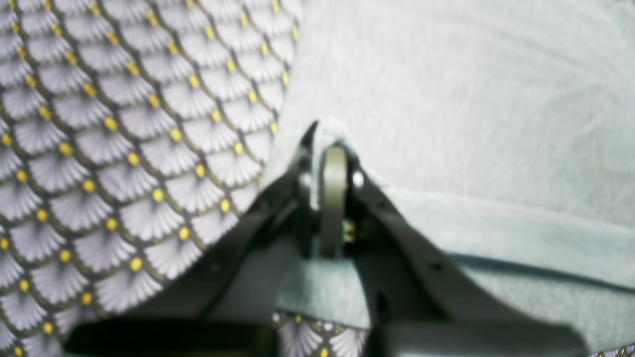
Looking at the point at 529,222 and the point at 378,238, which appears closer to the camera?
the point at 378,238

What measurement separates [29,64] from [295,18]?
17.6 cm

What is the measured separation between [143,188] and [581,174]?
0.326 m

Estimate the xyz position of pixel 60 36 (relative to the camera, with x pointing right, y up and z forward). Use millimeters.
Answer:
(-170, 94, 171)

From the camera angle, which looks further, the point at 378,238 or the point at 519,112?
the point at 519,112

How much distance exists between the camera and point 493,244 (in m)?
0.186

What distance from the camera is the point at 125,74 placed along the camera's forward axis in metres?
0.172

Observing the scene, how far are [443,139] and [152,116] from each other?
0.200 m

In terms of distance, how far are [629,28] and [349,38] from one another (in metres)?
0.324

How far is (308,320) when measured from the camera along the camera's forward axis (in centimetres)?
16.5

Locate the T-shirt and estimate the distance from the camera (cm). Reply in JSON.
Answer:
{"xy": [472, 98], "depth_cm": 21.4}

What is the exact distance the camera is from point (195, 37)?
185 millimetres

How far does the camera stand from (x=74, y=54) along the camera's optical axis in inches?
6.70

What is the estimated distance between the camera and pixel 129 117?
0.547ft

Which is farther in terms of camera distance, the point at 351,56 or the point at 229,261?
the point at 351,56

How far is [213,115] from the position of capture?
0.579 ft

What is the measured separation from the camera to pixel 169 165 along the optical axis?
0.541 feet

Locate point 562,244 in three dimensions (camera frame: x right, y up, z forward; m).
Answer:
(0.176, -0.046, 0.196)
